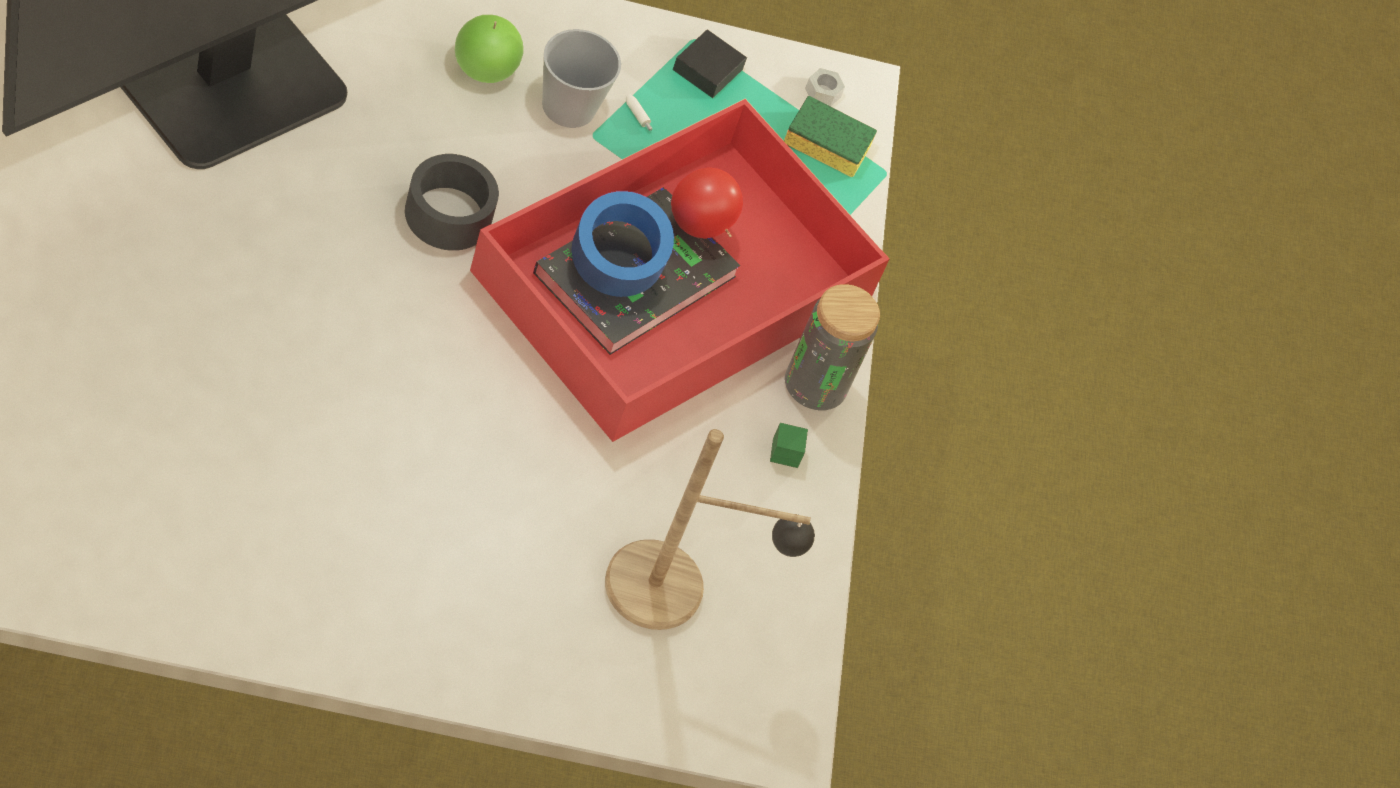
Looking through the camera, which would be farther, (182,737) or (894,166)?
(894,166)

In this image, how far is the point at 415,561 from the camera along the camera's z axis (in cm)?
292.4

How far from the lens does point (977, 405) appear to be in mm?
4158

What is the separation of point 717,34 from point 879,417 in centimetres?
86.2

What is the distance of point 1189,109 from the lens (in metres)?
4.584

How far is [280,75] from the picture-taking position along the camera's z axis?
3.224m

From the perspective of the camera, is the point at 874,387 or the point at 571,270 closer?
the point at 571,270

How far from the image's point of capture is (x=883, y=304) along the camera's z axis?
13.856 feet

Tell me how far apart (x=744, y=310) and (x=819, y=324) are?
17.2cm

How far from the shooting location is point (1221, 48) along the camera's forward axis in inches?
184.13

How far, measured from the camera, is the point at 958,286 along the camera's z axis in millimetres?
4274

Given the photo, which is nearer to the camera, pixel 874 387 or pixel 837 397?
pixel 837 397

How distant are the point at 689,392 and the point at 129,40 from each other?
0.700m

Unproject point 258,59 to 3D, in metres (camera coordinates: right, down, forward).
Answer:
(-0.498, -0.377, 3.229)

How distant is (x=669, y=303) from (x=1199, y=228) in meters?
1.539

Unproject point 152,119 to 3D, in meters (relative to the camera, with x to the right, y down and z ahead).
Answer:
(-0.603, -0.302, 3.150)

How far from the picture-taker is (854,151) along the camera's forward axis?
10.903 feet
